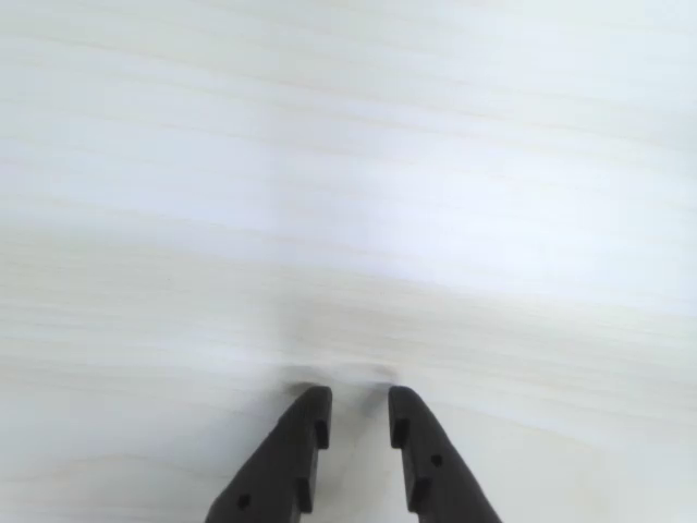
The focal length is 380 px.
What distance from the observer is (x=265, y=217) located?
0.412 ft

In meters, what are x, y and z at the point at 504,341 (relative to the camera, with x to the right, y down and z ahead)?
(0.064, 0.019, 0.129)

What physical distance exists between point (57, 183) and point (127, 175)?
0.023 m

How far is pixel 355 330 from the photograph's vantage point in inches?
5.02

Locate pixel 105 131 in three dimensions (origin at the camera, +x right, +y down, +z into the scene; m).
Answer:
(-0.069, -0.050, 0.124)

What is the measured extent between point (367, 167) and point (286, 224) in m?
0.033

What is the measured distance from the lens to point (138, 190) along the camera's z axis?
0.124 m

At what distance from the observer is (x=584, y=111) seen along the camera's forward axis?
0.418 feet

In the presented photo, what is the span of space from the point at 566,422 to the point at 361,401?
0.071m

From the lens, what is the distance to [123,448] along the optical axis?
127 mm

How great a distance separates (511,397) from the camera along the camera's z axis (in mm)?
129

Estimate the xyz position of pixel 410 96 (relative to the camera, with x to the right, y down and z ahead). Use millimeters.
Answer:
(31, -63, 126)

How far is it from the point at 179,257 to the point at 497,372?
0.114m

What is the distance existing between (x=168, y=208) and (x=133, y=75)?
0.044 meters

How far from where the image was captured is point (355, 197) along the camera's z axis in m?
0.126

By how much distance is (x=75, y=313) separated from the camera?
0.125 meters

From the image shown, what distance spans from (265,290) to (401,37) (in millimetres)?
95

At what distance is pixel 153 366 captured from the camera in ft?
0.414
